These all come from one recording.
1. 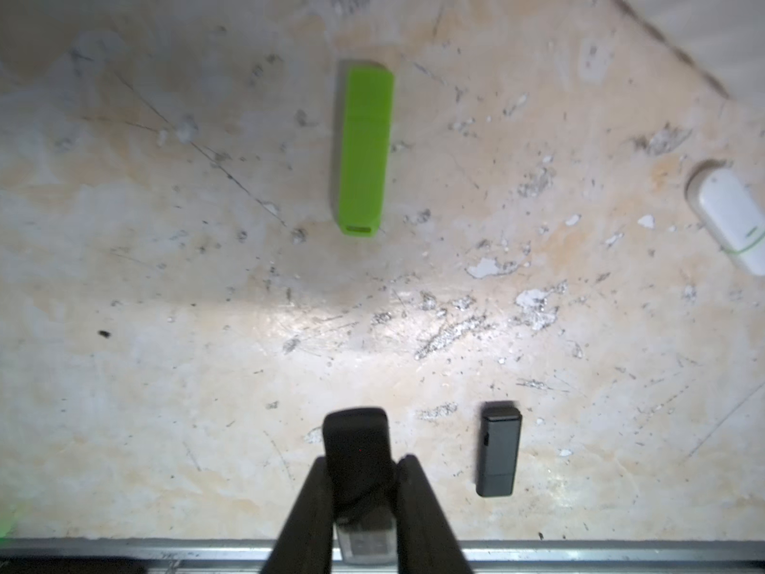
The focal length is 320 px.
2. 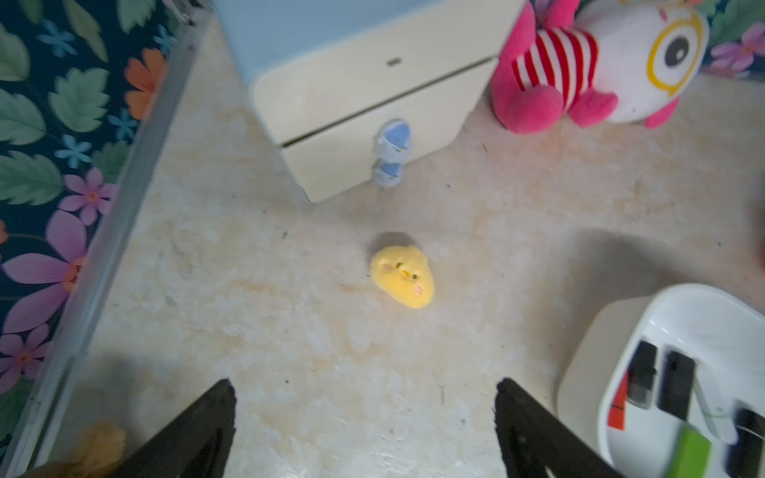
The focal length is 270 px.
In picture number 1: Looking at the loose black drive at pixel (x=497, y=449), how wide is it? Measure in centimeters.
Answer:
2.1 cm
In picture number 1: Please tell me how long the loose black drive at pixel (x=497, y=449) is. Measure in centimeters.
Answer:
5.5 cm
